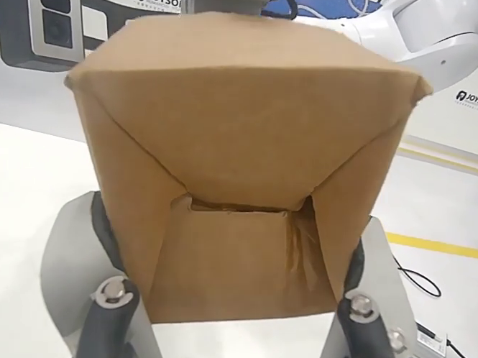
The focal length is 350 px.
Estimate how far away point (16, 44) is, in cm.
17.1
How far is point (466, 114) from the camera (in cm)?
316.5
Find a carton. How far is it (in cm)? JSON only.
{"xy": [239, 124], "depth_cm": 7.8}
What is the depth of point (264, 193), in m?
0.093
